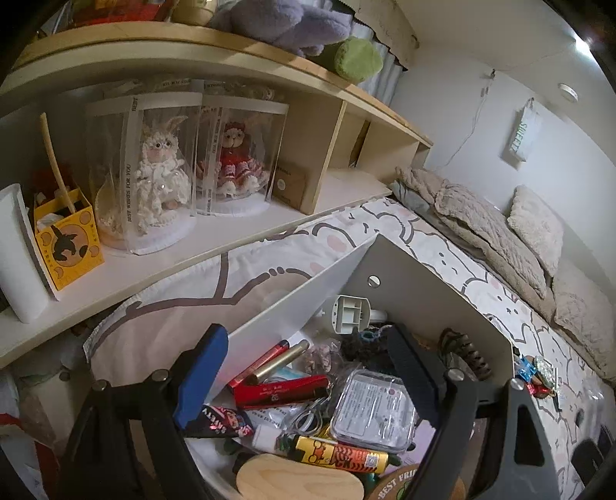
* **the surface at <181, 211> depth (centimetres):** 32.9
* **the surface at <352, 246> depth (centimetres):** 48.0
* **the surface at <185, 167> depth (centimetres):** 31.0
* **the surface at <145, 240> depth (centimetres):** 27.4
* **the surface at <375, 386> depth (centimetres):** 18.8
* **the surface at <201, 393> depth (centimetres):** 7.3
